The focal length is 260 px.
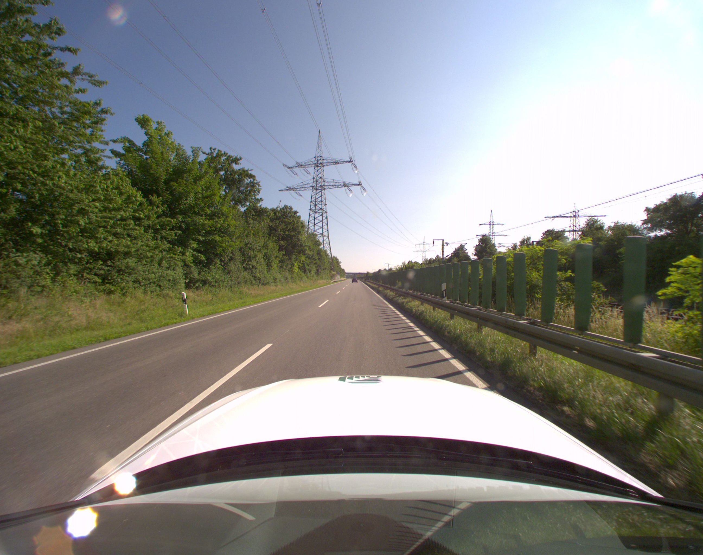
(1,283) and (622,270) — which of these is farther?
(1,283)

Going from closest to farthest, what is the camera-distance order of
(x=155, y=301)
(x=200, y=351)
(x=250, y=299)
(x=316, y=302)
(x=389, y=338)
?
(x=200, y=351) < (x=389, y=338) < (x=155, y=301) < (x=316, y=302) < (x=250, y=299)

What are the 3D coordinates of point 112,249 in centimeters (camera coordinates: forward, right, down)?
(1154, -1069, -113)

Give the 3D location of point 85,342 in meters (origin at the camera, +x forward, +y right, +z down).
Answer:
(6.27, -6.46, 1.57)

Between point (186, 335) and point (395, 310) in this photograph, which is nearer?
point (186, 335)

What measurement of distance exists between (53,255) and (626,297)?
15.3 metres

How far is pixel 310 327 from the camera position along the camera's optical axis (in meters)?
8.15

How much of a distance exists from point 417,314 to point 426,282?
7.39 ft

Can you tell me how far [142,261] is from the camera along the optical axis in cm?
1254

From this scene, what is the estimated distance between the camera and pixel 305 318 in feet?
32.8

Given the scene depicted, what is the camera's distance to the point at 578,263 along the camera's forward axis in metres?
3.70

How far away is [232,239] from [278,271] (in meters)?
14.8

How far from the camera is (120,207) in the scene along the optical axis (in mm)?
11193

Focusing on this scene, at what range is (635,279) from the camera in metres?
3.03

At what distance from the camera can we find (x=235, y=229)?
19230 millimetres

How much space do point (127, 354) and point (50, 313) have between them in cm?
495

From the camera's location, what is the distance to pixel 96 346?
6121 mm

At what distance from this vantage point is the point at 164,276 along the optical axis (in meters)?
13.6

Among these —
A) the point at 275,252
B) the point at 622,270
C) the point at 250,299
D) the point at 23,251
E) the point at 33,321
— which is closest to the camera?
the point at 622,270

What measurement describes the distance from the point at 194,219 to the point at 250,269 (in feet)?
33.5

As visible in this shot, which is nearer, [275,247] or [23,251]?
[23,251]

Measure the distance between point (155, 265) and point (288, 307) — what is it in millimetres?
6901

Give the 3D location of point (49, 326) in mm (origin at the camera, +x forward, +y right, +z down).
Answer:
(7406, -8635, 1394)
